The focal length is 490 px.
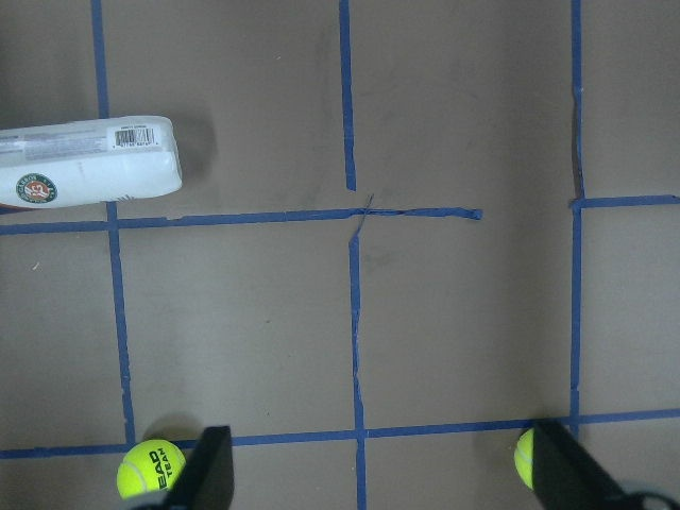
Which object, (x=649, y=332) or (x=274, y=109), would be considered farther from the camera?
(x=649, y=332)

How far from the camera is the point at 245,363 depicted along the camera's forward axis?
522 mm

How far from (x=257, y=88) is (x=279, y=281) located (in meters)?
0.196

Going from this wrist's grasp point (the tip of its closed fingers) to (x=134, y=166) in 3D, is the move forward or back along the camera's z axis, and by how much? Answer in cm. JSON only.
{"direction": "forward", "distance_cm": 26.7}

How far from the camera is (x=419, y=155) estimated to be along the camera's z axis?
50.9 cm

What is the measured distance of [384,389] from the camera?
532 millimetres

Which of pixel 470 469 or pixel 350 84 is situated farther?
pixel 470 469

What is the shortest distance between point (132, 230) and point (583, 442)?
54.0 centimetres

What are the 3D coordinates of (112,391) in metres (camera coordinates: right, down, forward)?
(-0.241, 0.142, 0.518)

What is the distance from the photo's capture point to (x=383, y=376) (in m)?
0.530

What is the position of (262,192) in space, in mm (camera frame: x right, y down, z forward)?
(-80, -66, 505)

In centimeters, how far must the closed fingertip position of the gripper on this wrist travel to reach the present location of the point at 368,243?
36.2

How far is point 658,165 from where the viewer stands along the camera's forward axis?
0.522 metres

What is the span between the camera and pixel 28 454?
0.520m

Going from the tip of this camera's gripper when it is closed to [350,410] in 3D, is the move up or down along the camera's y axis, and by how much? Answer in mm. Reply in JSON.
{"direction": "down", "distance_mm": 108}

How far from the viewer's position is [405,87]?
501 millimetres

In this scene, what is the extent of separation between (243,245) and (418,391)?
24.3cm

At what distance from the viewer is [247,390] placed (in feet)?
1.721

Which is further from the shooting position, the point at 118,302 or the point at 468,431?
the point at 468,431

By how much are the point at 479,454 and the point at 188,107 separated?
0.481 meters

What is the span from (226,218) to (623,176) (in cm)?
41.9

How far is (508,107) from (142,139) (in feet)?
1.177

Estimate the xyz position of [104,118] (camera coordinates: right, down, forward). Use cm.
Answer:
(-23.6, -13.8, 49.2)

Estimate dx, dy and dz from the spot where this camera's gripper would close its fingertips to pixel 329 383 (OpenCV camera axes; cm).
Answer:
(-2.4, 7.7, 36.8)

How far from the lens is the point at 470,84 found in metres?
0.504
